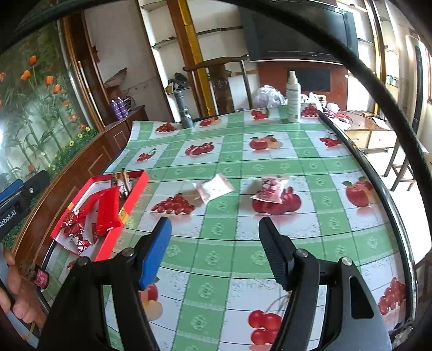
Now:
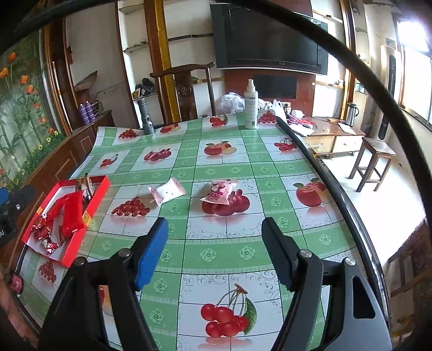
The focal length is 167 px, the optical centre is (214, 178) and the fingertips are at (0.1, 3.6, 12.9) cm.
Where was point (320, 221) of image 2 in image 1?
[368, 223]
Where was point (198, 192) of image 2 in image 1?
[247, 189]
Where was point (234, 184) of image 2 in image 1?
[285, 181]
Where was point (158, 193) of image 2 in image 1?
[204, 190]
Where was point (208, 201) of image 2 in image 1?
[259, 198]
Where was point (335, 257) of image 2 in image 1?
[380, 261]
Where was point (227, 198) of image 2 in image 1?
[280, 197]
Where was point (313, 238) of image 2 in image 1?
[362, 241]
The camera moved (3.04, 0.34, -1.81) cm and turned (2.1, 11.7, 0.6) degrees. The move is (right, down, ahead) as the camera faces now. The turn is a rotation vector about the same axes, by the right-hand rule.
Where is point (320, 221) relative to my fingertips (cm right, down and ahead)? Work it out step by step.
Same point in image 1: (368, 223)
Lens distortion: too large to triangulate
Depth ≈ 24.4 cm
Right of the camera ≈ 18.8 cm
Down from the camera ≈ 7.6 cm
From the fingertips = (right, down, depth) − fingertips = (18.8, 7.6, 24.4) − (0.1, 3.6, 12.9) = (18.7, 4.0, 11.5) cm
Between the fingers? no
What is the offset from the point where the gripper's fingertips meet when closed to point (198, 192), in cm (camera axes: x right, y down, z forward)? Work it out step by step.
Same point in image 1: (247, 189)
Lens distortion: small
Corrected for the turn = (247, 189) rotated by (-2.1, -11.7, -0.6) degrees = (213, 195)
Parallax in x = 213 − 198 = 15 px
Pixels from centre = 213 − 214 = -1 px
Depth = (focal length × move right − pixels from centre × move ahead) ÷ parallax = (167 × 3.04 − (-1) × (-1.81)) ÷ 15 = (507.68 − 1.81) ÷ 15 = 505.87 ÷ 15 = 33.7 cm
Right of the camera ≈ -3.2 cm
Down from the camera ≈ 3.0 cm
From the fingertips = (right, down, depth) − fingertips = (-3.2, 3.0, 33.7) − (0.1, 3.6, 12.9) = (-3.3, -0.6, 20.8) cm
Between the fingers? no
